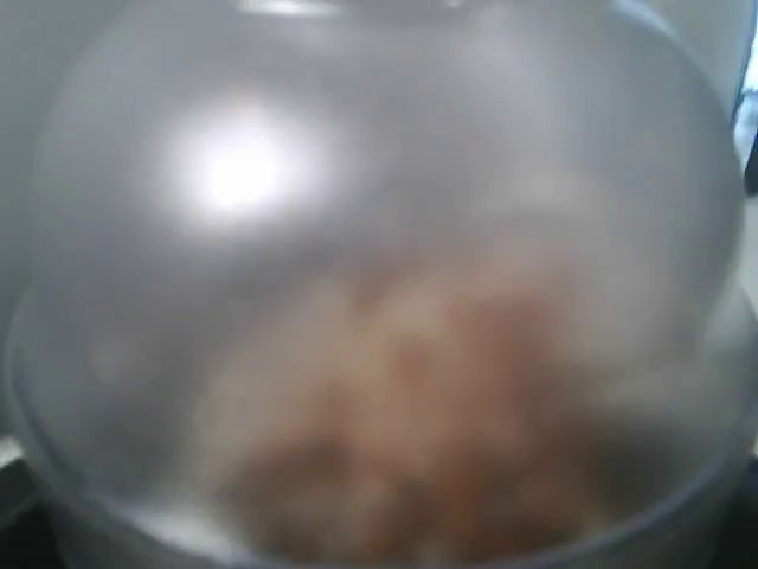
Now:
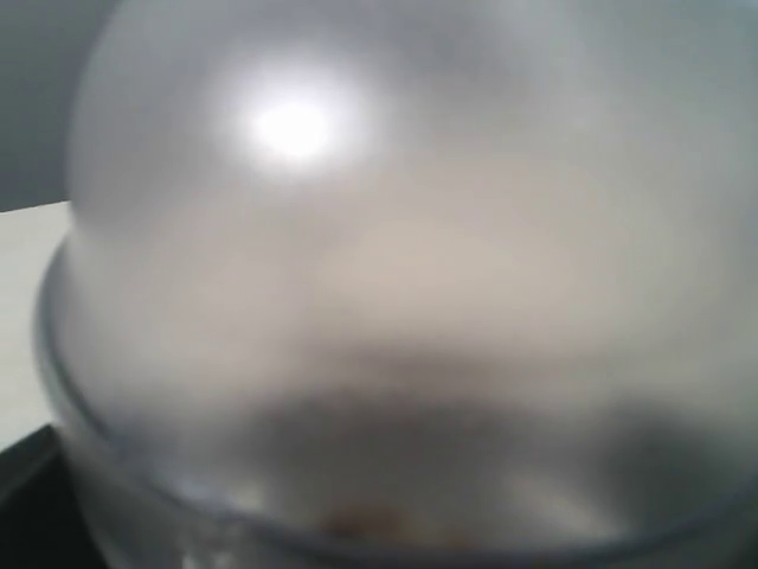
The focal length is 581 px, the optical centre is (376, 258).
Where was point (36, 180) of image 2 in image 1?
out of view
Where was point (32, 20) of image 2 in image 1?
out of view
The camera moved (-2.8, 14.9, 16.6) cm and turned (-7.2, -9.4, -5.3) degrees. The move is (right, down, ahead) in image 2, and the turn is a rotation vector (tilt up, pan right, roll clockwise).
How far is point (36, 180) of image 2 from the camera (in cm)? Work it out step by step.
In image 1: out of view, so can't triangulate
Estimated depth ~ 70.1 cm
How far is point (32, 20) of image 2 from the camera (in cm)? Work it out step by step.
In image 1: out of view, so can't triangulate
Estimated depth ~ 61.7 cm
